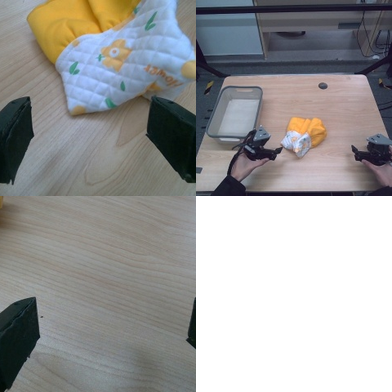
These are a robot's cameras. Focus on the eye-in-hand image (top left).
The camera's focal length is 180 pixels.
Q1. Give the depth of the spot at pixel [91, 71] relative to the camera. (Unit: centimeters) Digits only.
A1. 16.4

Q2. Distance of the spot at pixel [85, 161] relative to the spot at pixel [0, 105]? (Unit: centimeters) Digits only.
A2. 9.8

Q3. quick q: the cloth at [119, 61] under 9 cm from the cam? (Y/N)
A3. N

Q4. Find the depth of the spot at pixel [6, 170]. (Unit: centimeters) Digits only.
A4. 6.5

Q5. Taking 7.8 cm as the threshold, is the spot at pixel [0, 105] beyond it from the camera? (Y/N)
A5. Y

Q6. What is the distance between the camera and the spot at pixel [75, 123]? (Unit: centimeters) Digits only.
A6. 16.9

